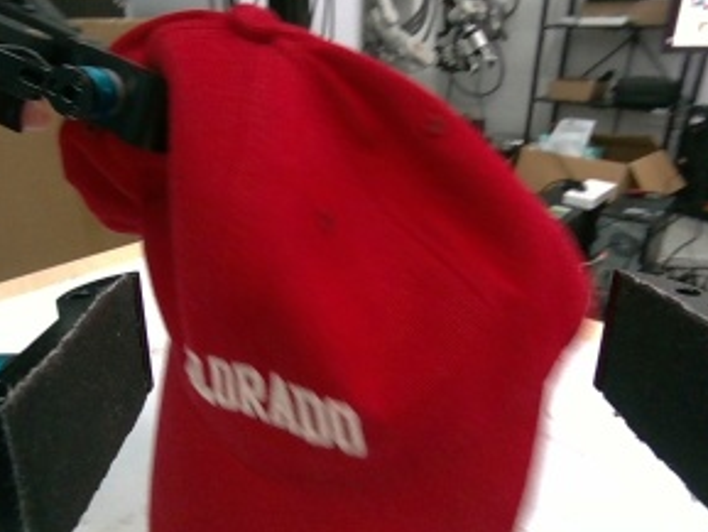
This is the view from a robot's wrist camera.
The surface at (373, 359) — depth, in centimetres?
About 15.2 cm.
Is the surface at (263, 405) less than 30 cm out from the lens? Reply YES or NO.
YES.
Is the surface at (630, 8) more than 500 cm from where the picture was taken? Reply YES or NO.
NO.
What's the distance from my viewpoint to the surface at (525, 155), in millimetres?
About 2623 mm.
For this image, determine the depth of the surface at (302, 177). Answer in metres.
About 0.156 m.
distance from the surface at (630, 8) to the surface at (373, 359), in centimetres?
About 326.1 cm.
